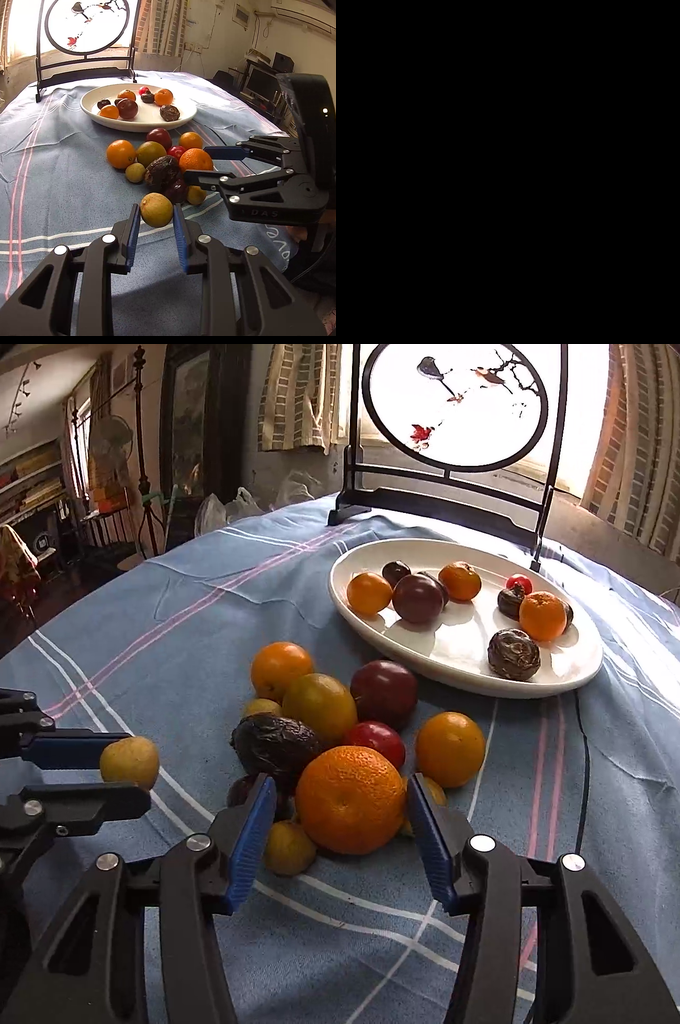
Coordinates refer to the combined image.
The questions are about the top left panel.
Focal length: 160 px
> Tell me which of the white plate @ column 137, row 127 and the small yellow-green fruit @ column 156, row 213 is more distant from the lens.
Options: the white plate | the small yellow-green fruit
the white plate
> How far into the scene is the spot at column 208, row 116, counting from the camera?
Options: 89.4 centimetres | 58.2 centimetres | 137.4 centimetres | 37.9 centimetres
37.9 centimetres
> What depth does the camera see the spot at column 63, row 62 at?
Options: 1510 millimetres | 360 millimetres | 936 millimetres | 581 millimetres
360 millimetres
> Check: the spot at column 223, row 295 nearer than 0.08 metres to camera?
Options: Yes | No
Yes
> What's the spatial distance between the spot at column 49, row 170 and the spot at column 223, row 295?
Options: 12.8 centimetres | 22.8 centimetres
22.8 centimetres
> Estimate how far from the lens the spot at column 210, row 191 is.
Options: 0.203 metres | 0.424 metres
0.203 metres
